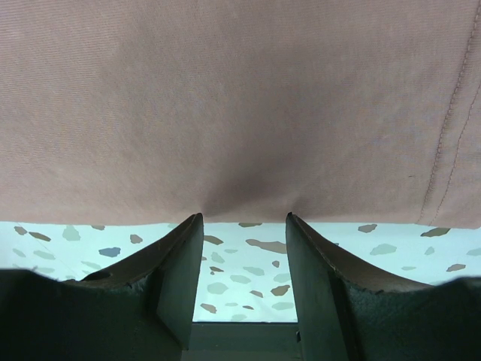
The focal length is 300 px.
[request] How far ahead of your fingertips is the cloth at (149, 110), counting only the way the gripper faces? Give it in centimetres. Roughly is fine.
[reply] approx. 2 cm
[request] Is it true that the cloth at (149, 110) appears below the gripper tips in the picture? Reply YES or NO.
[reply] NO
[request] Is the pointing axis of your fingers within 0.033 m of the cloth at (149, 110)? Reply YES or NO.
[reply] NO
